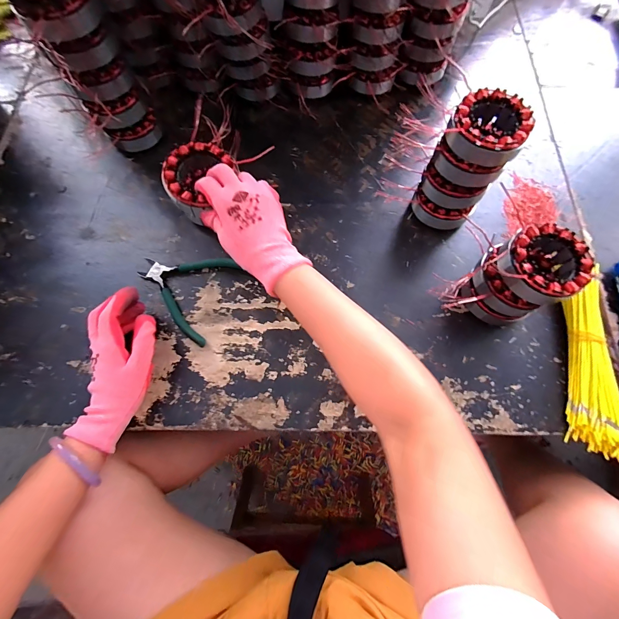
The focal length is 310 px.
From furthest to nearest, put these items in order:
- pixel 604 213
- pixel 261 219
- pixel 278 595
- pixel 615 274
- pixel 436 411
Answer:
pixel 604 213, pixel 615 274, pixel 278 595, pixel 261 219, pixel 436 411

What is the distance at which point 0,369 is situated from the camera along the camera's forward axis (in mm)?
393

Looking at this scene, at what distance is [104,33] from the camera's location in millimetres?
390

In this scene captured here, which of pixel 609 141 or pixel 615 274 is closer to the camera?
pixel 615 274

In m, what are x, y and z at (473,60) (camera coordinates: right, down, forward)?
(0.310, -0.471, 0.589)

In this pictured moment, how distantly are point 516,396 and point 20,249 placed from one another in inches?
28.17

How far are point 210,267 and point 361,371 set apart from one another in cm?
27.9

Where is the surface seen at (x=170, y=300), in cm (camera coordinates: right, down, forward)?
(-19.2, -1.3, 43.0)

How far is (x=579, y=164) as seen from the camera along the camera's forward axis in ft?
1.668

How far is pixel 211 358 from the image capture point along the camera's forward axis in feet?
1.326

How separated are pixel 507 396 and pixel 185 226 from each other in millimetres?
508

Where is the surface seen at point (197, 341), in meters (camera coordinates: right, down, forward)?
(-0.148, 0.043, 0.412)

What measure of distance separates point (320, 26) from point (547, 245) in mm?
448

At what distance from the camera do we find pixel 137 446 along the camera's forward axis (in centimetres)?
44.0

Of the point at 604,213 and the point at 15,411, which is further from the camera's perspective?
the point at 604,213

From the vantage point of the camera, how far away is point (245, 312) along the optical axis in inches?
16.84

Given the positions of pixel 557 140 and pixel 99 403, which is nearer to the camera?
pixel 99 403

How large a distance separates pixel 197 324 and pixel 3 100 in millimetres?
563

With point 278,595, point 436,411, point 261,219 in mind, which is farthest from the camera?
point 278,595

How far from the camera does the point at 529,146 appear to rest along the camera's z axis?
523 millimetres

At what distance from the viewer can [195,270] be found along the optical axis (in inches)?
17.64

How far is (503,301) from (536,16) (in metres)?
0.668

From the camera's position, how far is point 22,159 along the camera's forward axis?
496 mm
